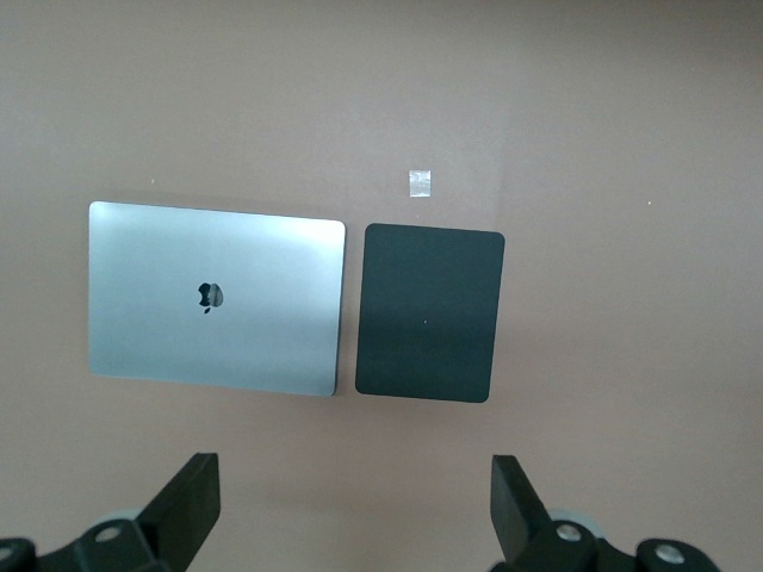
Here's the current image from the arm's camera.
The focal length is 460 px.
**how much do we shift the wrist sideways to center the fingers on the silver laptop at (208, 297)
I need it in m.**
0.201 m to the left or so.

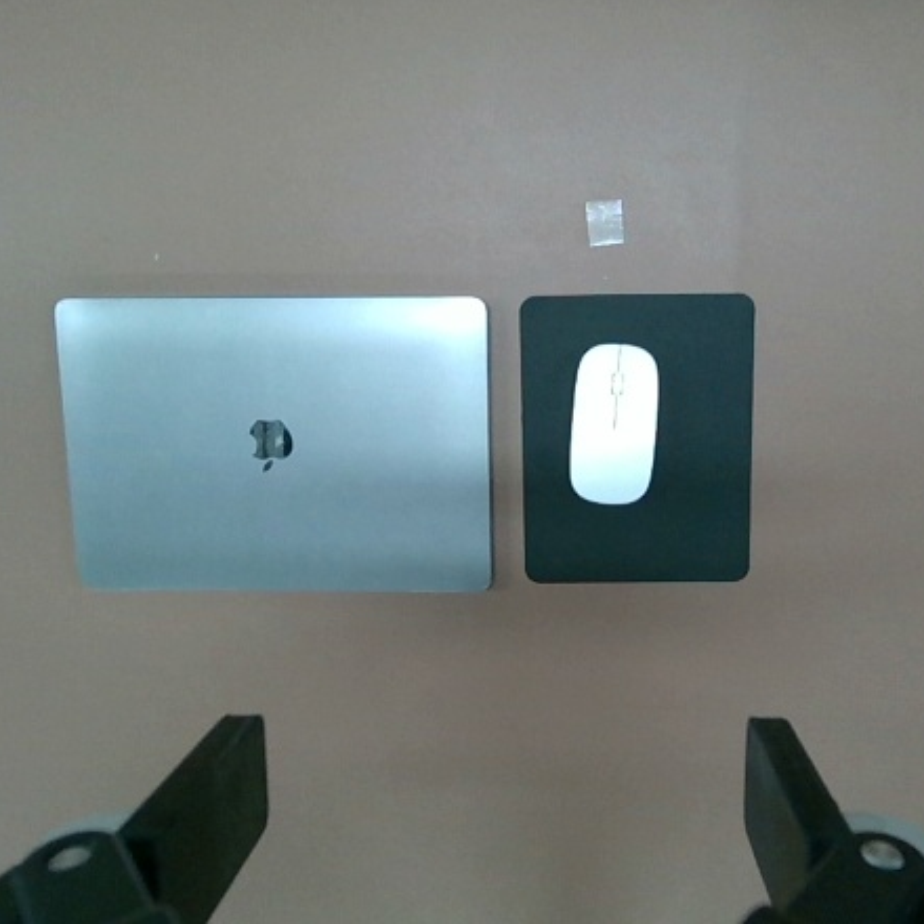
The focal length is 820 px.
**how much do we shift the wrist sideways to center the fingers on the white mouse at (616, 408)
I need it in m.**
0.050 m to the right or so.

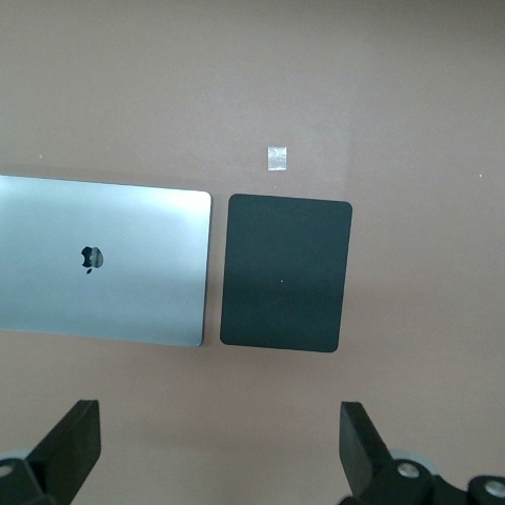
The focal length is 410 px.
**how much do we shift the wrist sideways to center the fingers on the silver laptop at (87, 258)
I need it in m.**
0.203 m to the left or so.

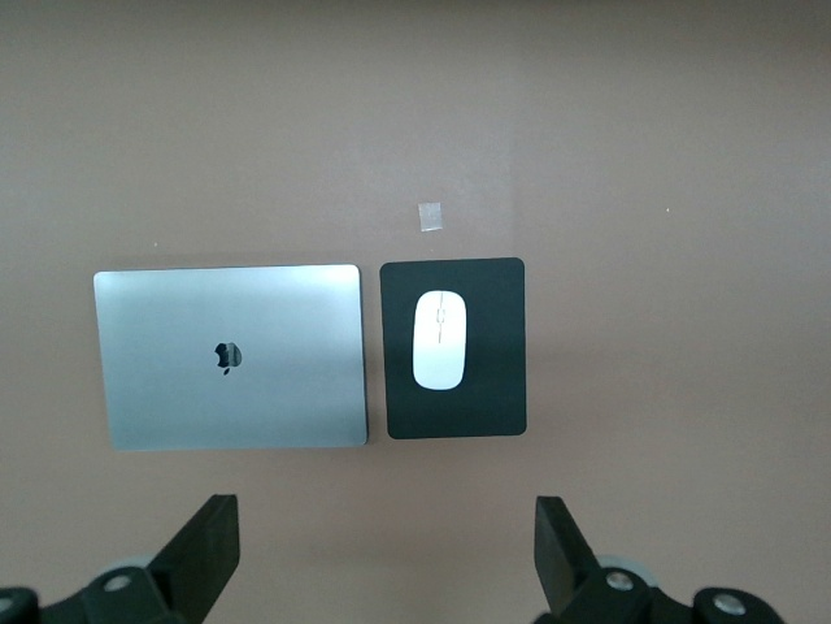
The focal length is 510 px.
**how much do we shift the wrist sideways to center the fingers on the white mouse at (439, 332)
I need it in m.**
0.032 m to the right or so.

